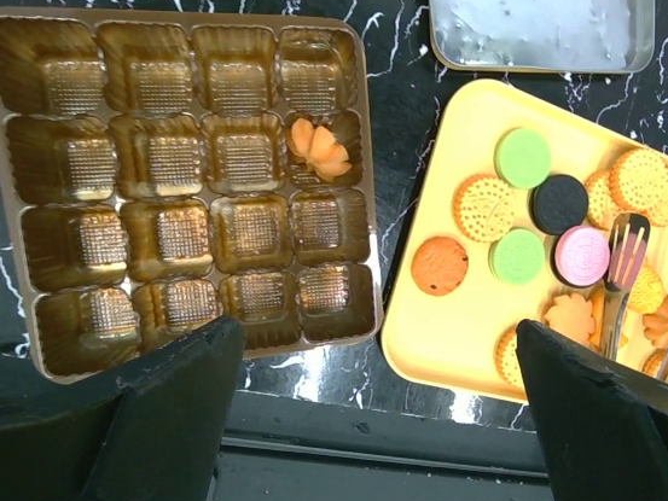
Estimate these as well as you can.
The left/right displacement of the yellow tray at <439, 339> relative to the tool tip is 4 centimeters to the right.
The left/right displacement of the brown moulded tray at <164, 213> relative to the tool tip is 13 centimeters to the left.
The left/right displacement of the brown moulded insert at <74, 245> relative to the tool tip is 18 centimeters to the left.
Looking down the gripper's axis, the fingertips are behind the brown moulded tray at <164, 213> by 13 centimeters.
